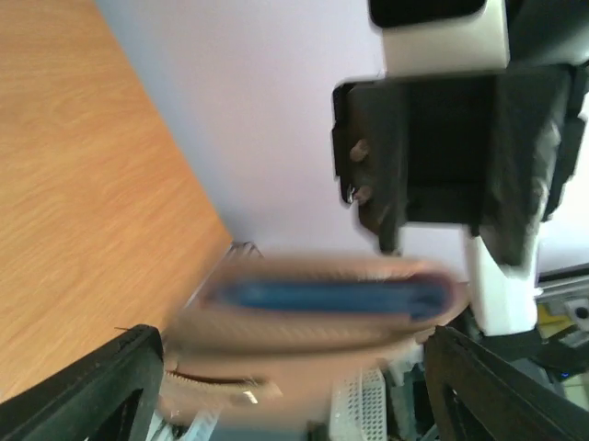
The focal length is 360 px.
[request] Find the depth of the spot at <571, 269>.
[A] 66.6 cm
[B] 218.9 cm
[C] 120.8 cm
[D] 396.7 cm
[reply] [A] 66.6 cm
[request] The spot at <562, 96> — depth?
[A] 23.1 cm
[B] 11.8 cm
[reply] [B] 11.8 cm
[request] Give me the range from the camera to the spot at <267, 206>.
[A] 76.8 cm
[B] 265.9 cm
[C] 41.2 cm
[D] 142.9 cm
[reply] [A] 76.8 cm
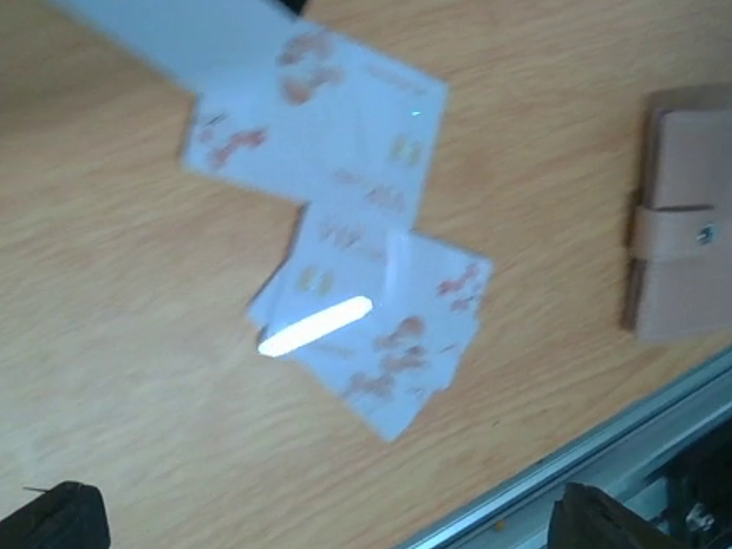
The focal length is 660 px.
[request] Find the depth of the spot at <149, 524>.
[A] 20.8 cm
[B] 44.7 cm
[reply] [A] 20.8 cm
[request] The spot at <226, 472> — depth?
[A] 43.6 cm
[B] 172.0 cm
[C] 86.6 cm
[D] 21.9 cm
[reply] [D] 21.9 cm
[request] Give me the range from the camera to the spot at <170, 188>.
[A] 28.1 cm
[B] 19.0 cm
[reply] [B] 19.0 cm
